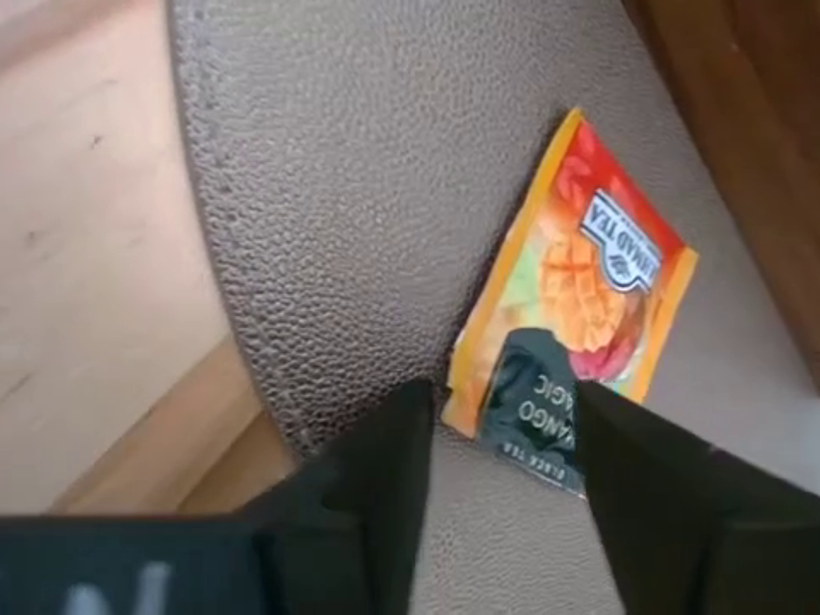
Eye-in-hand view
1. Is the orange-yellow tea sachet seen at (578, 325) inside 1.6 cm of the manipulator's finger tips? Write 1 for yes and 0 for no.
0
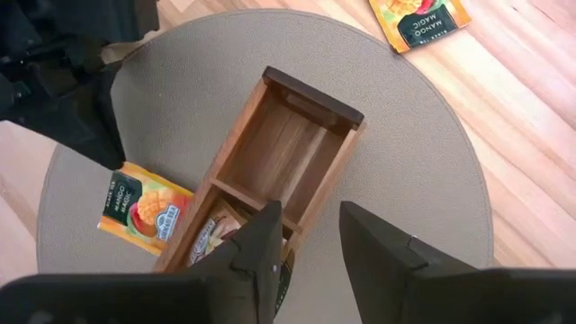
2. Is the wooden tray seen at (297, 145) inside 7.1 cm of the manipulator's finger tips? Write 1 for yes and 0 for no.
0
